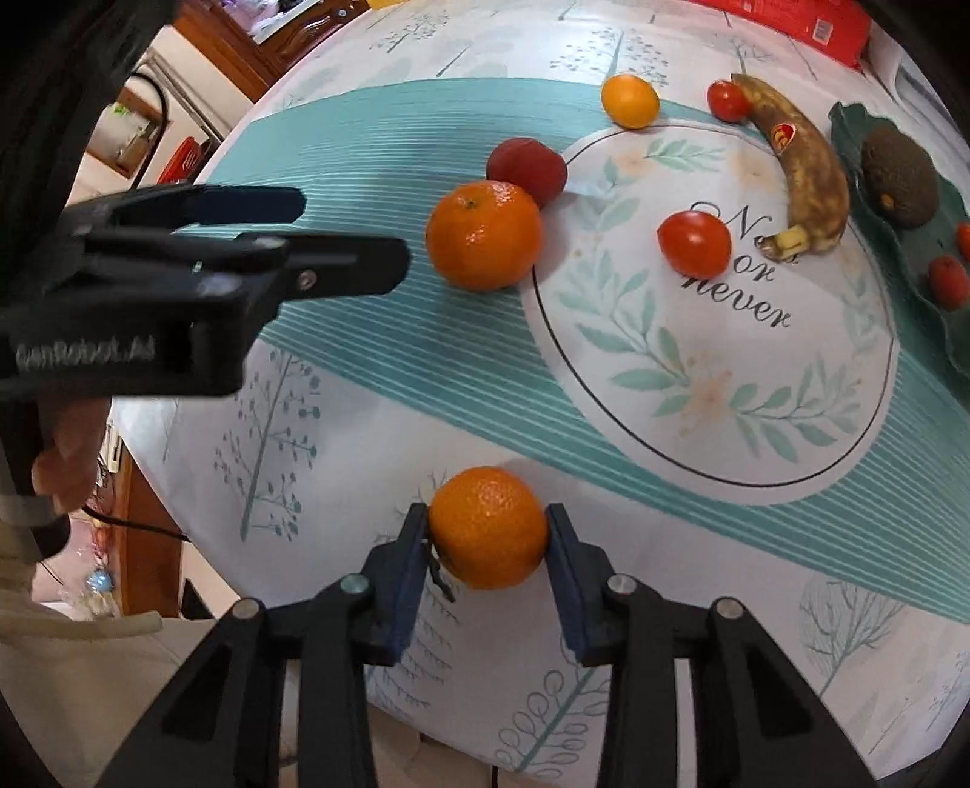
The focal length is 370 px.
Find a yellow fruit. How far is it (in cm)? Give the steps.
Location: (486, 520)
Edge pixels: (437, 552), (539, 505)
Span in the image = √((539 − 437)² + (552 − 505)²) = 112 px
True span ≈ 3.4 cm
Depth = focal length × true span ÷ span in the image = 370 × 3.4 ÷ 112 = 11.2 cm
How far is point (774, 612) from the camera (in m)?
0.100
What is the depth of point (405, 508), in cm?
14.5
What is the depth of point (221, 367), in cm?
4.8
